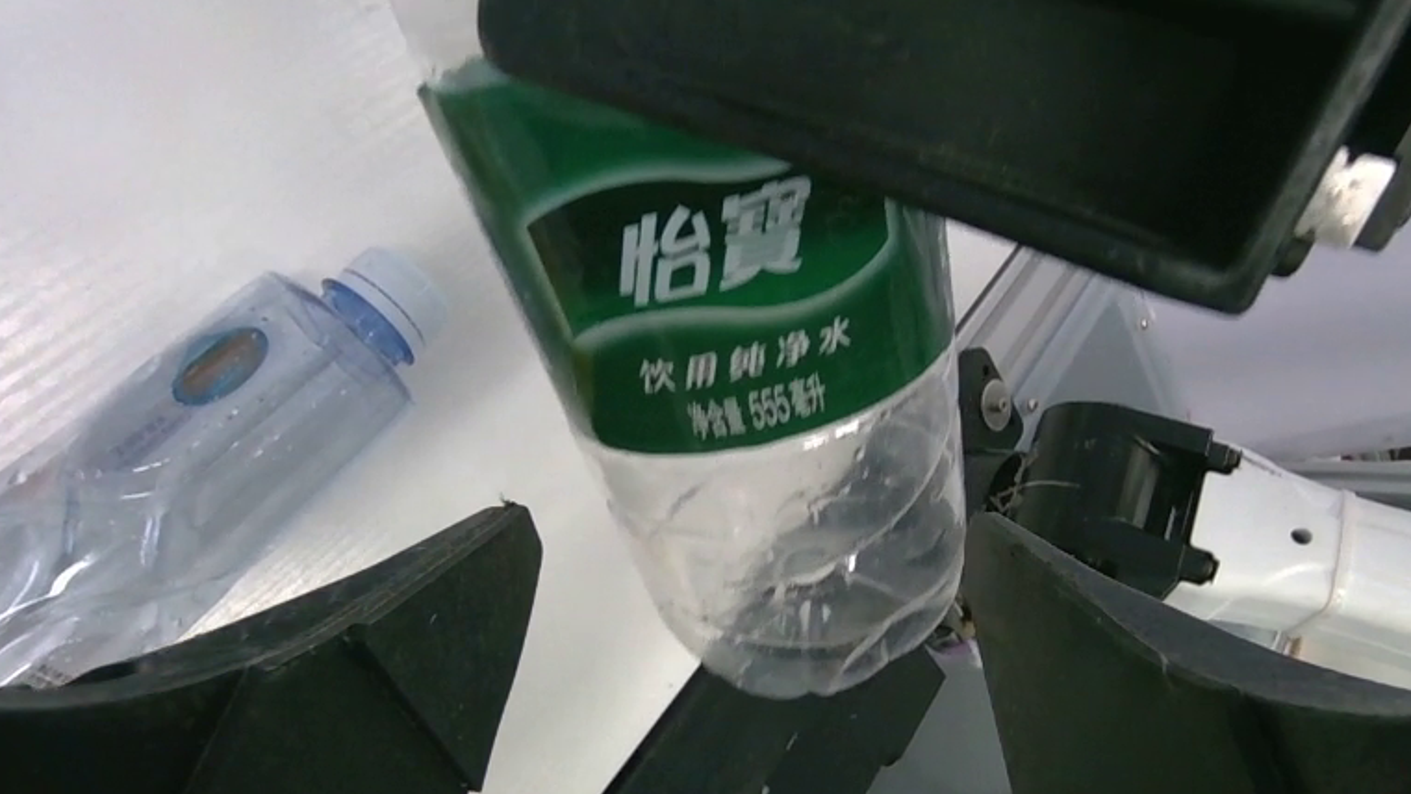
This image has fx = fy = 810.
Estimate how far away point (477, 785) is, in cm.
12.5
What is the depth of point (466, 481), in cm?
28.7
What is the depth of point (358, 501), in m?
0.264
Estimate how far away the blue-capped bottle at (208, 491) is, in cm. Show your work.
Physical size ~ 6.2 cm
Edge pixels: (126, 381), (258, 558)
Size in pixels = sqrt((258 - 126)**2 + (558 - 381)**2) = 221 px
Distance from the camera = focal length * physical size / size in pixels = 810 * 6.2 / 221 = 22.7 cm
